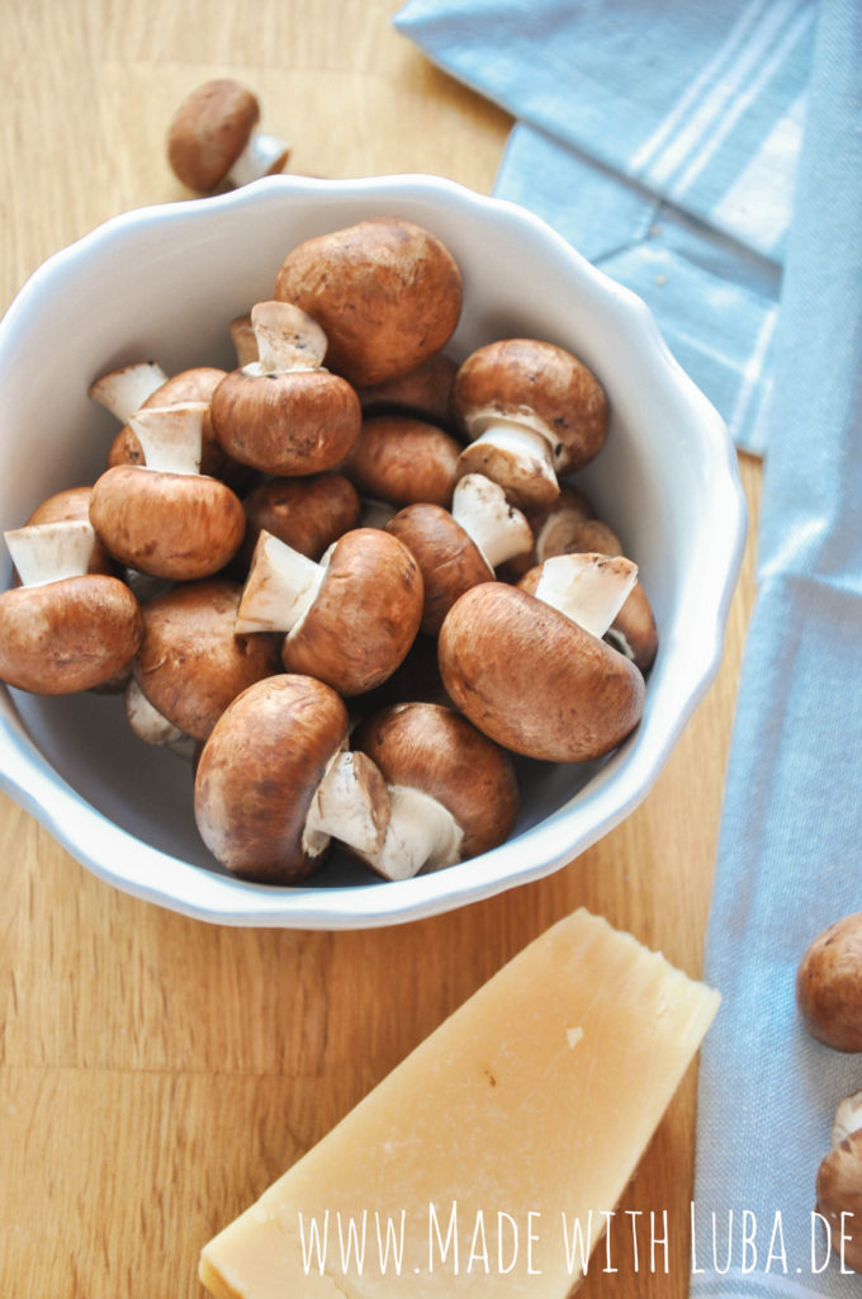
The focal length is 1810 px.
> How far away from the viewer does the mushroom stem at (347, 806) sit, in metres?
about 0.411 m
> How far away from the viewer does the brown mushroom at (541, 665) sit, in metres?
about 0.404 m
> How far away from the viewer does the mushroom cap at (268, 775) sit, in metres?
about 0.398 m
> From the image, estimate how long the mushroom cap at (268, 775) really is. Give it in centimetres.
about 4.6 cm
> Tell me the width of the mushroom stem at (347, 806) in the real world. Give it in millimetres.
about 18 mm
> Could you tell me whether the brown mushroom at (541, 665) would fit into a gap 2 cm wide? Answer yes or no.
no
